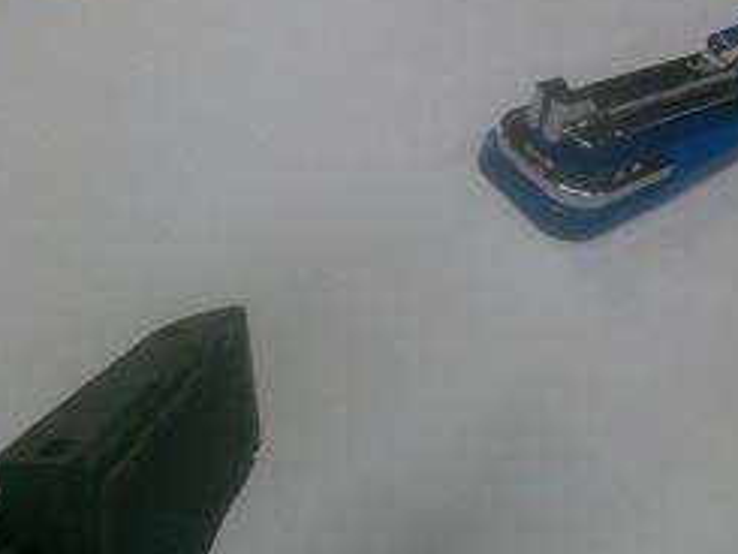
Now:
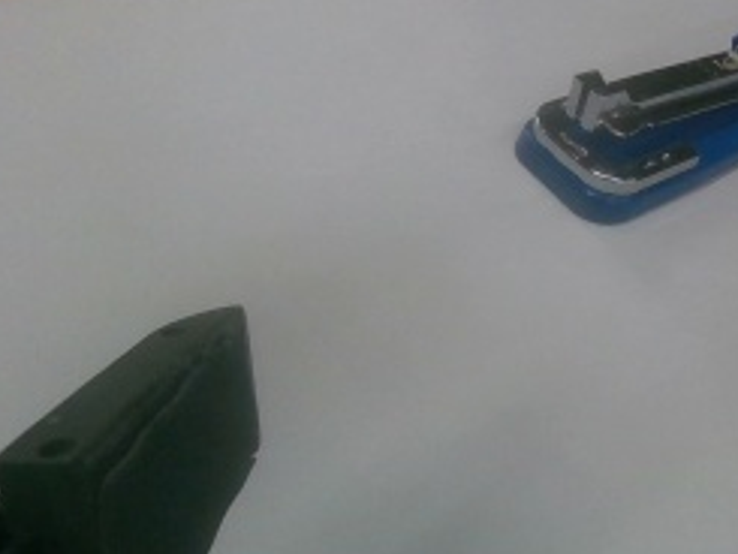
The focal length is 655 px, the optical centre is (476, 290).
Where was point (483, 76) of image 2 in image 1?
[446, 84]
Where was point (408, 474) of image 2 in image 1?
[350, 528]
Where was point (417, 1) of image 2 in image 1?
[379, 6]
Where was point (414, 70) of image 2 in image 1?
[373, 79]
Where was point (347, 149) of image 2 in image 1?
[298, 165]
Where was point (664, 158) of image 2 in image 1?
[634, 169]
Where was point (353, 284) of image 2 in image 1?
[299, 314]
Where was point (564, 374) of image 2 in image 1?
[526, 409]
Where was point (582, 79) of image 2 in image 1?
[545, 87]
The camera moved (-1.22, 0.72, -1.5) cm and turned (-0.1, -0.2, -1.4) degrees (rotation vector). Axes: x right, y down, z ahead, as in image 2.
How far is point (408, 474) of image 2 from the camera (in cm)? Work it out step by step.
Match in image 1: (350, 528)
Lens distortion: small
Without the rotation = (350, 528) rotated by (0.1, 0.2, 1.4) degrees = (347, 523)
Shift in x = 347 - 408 = -61 px
Pixels from centre = 347 - 476 = -129 px
Depth = (focal length * move right - pixels from centre * move ahead) / shift = (655 * (-1.22) - (-129) * (-1.5)) / (-61) = (-799.1 - 193.5) / (-61) = -992.6 / (-61) = 16.3 cm
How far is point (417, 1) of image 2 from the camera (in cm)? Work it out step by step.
Match in image 1: (379, 6)
Lens distortion: small
Without the rotation = (379, 6) rotated by (0.1, 0.2, 1.4) degrees = (388, 3)
Shift in x = 388 - 417 = -29 px
Pixels from centre = 388 - 476 = -88 px
Depth = (focal length * move right - pixels from centre * move ahead) / shift = (655 * (-1.22) - (-88) * (-1.5)) / (-29) = (-799.1 - 132) / (-29) = -931.1 / (-29) = 32.1 cm
